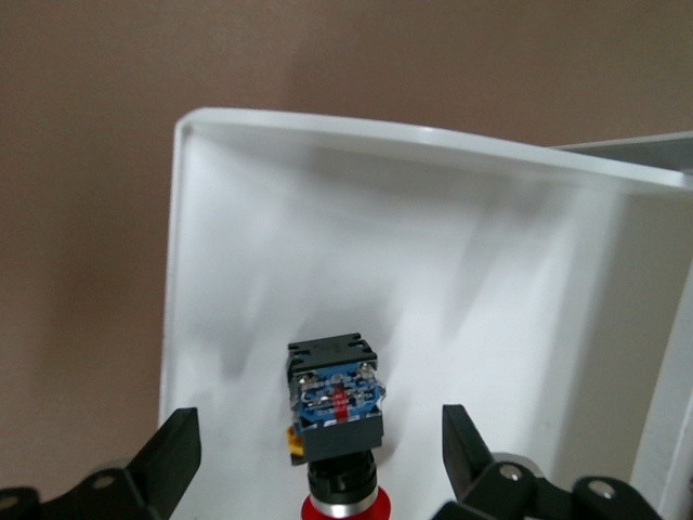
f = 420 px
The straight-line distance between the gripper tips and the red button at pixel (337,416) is 0.7 cm.
